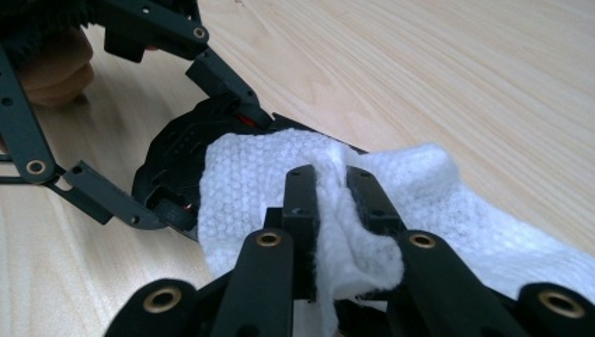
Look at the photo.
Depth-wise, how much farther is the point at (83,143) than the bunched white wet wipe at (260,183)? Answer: About 74 mm.
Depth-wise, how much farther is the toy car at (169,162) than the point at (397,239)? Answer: About 67 mm.
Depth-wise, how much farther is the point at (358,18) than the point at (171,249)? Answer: About 127 mm.
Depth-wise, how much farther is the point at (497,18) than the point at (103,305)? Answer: About 149 mm.
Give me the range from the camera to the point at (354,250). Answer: About 71 mm.
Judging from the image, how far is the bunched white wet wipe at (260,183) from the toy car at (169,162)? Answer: About 55 mm.
